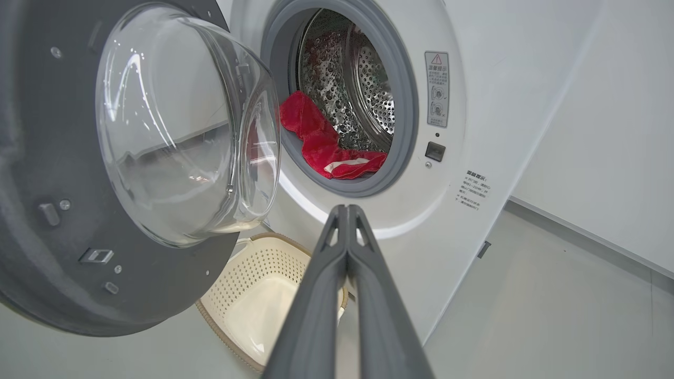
For the point at column 455, row 50 versus the basket seen at column 252, row 284, the deeper object is the basket seen at column 252, row 284.
The white wall seen at column 606, row 131 is at a depth of 61.7 centimetres.
Checking the point at column 472, row 135 against the point at column 536, row 41, the farther from the camera turns out to be the point at column 472, row 135.
Seen from the camera, the point at column 511, row 214 lies further off than the point at column 343, row 79 by about 15.7 centimetres.
The point at column 176, row 362 appears at a camera distance of 48.5 centimetres.
From the viewpoint of this photo, the point at column 431, row 218 is 35.0 centimetres away.
The direct distance between the basket seen at column 252, row 284 and the white wall seen at column 606, row 131 works out to 95.8 centimetres.
